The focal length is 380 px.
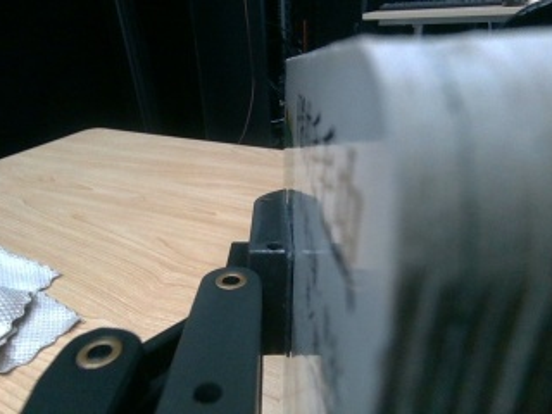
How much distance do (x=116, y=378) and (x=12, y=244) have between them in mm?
364

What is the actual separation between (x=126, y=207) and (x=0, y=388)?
8.40 inches

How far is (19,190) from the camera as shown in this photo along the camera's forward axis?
1.497ft

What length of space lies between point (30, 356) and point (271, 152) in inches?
14.44

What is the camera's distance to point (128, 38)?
1.375m

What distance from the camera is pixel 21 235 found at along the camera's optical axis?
358 millimetres

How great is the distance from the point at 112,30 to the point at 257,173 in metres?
1.226

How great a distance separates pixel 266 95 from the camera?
1.541 meters

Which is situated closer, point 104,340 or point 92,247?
point 104,340

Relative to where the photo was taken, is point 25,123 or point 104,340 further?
point 25,123

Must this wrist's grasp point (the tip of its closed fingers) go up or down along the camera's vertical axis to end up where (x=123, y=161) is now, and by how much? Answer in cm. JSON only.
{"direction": "up", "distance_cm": 7.1}

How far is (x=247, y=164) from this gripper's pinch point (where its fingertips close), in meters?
0.382

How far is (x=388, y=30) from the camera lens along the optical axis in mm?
1448

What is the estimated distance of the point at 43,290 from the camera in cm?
28.3

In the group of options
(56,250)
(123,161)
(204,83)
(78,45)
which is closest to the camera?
(56,250)

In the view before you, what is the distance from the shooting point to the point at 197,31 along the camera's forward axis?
4.686 feet

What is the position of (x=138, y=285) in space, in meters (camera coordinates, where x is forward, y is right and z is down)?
(0.282, -0.104, 0.059)

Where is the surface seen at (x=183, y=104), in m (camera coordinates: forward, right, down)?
(1.573, -0.388, -0.432)

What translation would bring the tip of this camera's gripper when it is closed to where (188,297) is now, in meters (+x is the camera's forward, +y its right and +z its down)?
(0.155, -0.070, 0.058)

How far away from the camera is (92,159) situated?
53.8 cm

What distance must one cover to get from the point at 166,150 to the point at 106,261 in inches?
10.86

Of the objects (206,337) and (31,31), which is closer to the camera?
(206,337)

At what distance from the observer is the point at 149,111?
152.5 cm

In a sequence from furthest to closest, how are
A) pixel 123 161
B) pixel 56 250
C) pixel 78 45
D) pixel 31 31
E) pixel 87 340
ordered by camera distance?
pixel 78 45
pixel 31 31
pixel 123 161
pixel 56 250
pixel 87 340

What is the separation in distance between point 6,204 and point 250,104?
1.155 meters

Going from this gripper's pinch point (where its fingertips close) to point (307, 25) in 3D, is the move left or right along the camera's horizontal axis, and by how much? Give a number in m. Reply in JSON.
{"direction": "right", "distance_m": 0.161}

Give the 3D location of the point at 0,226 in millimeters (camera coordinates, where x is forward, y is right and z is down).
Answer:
(377, -280, 20)
